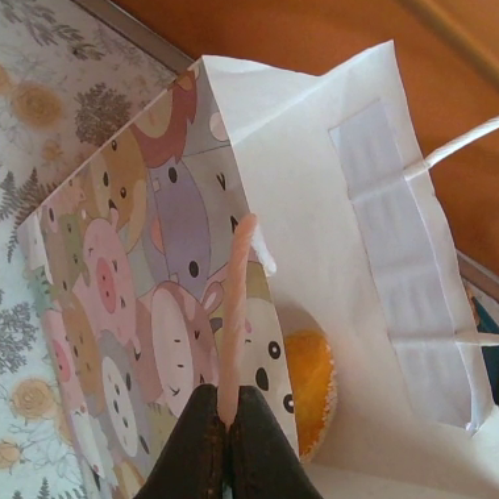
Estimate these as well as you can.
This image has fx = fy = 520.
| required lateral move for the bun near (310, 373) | Right. |
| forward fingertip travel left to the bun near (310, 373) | 14 cm. |
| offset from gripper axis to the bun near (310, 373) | Right: 5 cm and down: 12 cm. |
